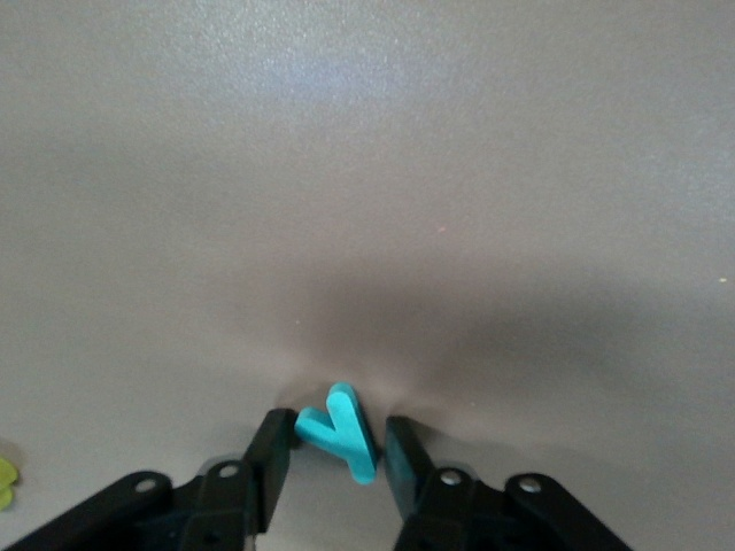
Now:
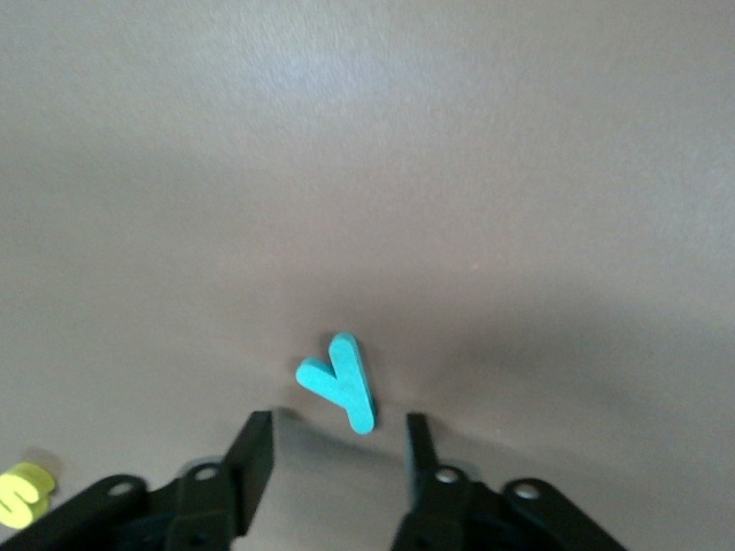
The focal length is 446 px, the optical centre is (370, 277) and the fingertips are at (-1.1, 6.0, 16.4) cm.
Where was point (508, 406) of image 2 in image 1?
[504, 402]
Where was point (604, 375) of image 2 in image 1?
[605, 363]
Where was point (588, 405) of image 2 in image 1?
[589, 396]
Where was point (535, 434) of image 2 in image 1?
[533, 429]
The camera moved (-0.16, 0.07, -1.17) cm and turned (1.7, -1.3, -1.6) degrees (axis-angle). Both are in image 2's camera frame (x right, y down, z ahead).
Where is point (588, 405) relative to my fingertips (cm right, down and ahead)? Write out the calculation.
Match in image 1: (589, 396)
Lens distortion: small
Without the rotation = (589, 396) rotated by (-1.7, 1.3, 1.6) degrees = (600, 418)
Parallax in y = 418 - 405 = 13 px
Pixels from centre = 418 - 277 = 141 px
Depth = (focal length * move down - pixels from centre * move ahead) / parallax = (446 * 0.07 - 141 * (-1.17)) / 13 = (31.22 - (-164.97)) / 13 = 196.19 / 13 = 15.1 cm
Right of the camera = (x - centre x) * depth / focal length = (588 - 370) * 15.1 / 446 = 7.4 cm
Down from the camera = (y - centre y) * depth / focal length = (405 - 277) * 15.1 / 446 = 4.3 cm
From the fingertips = (right, down, depth) - fingertips = (7.4, 4.3, 15.1) - (-1.1, 6.0, 16.4) = (8.5, -1.7, -1.3) cm
Between the fingers? no
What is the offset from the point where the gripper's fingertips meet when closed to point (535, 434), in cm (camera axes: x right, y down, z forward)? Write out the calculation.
Match in image 1: (533, 429)
Lens distortion: small
Without the rotation = (533, 429) rotated by (-1.7, 1.3, 1.6) degrees = (542, 450)
Parallax in y = 450 - 434 = 16 px
Pixels from centre = 450 - 277 = 173 px
Depth = (focal length * move down - pixels from centre * move ahead) / parallax = (446 * 0.07 - 173 * (-1.17)) / 16 = (31.22 - (-202.41)) / 16 = 233.63 / 16 = 14.6 cm
Right of the camera = (x - centre x) * depth / focal length = (535 - 370) * 14.6 / 446 = 5.4 cm
Down from the camera = (y - centre y) * depth / focal length = (434 - 277) * 14.6 / 446 = 5.1 cm
From the fingertips = (right, down, depth) - fingertips = (5.4, 5.1, 14.6) - (-1.1, 6.0, 16.4) = (6.5, -0.9, -1.8) cm
Between the fingers? no
